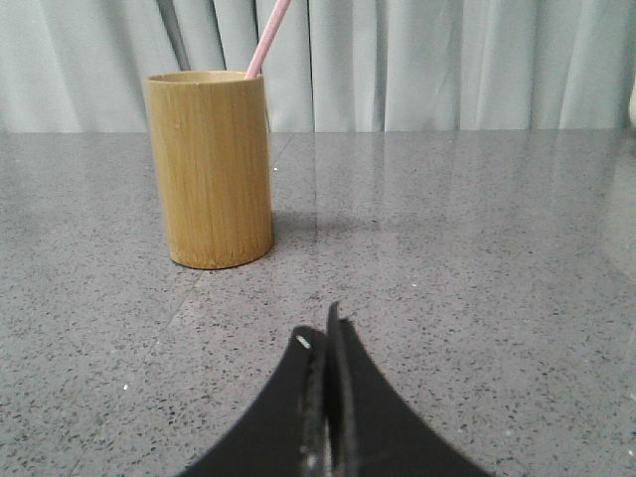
Find the distance between the surface at [282, 281] and the surface at [34, 312].
a. 27 centimeters
b. 16 centimeters
c. 9 centimeters
b. 16 centimeters
Please report the distance between the lens and the surface at [282, 281].
a. 33 centimeters
b. 152 centimeters
c. 92 centimeters
d. 55 centimeters
a. 33 centimeters
Which one's further back, the surface at [235, 22] or the surface at [477, 282]?
a. the surface at [477, 282]
b. the surface at [235, 22]
b. the surface at [235, 22]
Which lies at a shorter distance from the camera: the surface at [625, 311] or the surface at [607, 414]?
a. the surface at [607, 414]
b. the surface at [625, 311]
a. the surface at [607, 414]
Q: distance between the surface at [607, 414] and the surface at [235, 22]?
a. 15 centimeters
b. 68 centimeters
c. 7 centimeters
d. 32 centimeters
b. 68 centimeters
What is the Euclidean distance between the surface at [283, 321] and the surface at [477, 282]?
a. 13 centimeters
b. 7 centimeters
a. 13 centimeters
